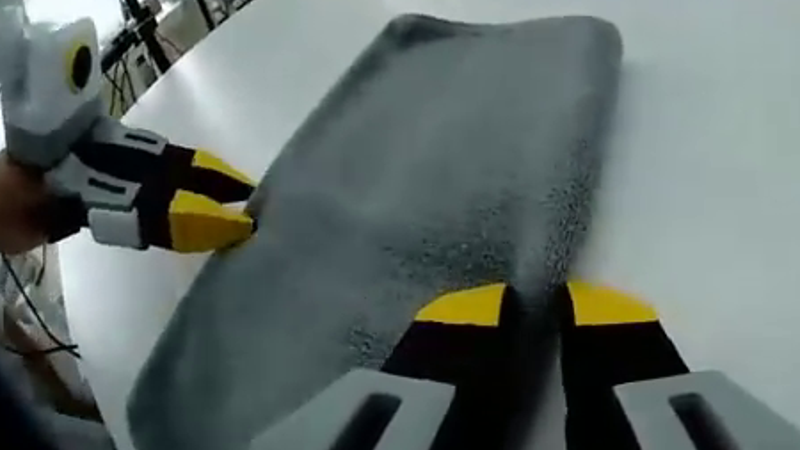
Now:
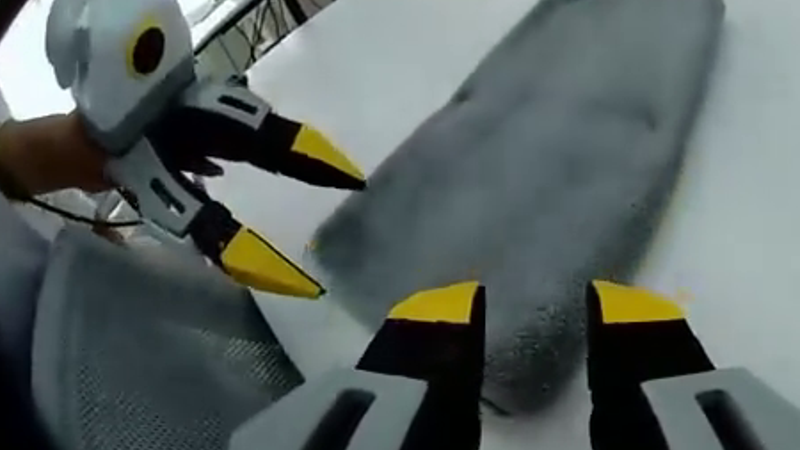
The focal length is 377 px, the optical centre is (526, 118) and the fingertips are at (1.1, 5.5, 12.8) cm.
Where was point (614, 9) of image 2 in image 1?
[465, 54]
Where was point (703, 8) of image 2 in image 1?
[587, 48]
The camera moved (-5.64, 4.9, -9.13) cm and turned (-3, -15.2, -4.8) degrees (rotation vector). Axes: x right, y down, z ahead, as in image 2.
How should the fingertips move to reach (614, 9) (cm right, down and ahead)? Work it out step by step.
Same point in image 1: (465, 54)
Lens distortion: too large to triangulate
Estimated depth: about 33.0 cm
Right of the camera: about 8.1 cm
Down from the camera: about -10.0 cm
From the fingertips = (right, down, depth) - fingertips = (8.1, -10.0, 33.0) - (1.1, 5.5, 12.8) = (7.0, -15.5, 20.2) cm
Between the fingers? no
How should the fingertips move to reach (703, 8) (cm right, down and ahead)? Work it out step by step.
Same point in image 1: (587, 48)
Lens distortion: too large to triangulate
Estimated depth: about 28.7 cm
Right of the camera: about 15.1 cm
Down from the camera: about -9.4 cm
From the fingertips = (right, down, depth) - fingertips = (15.1, -9.4, 28.7) - (1.1, 5.5, 12.8) = (14.0, -14.9, 15.9) cm
Between the fingers? no
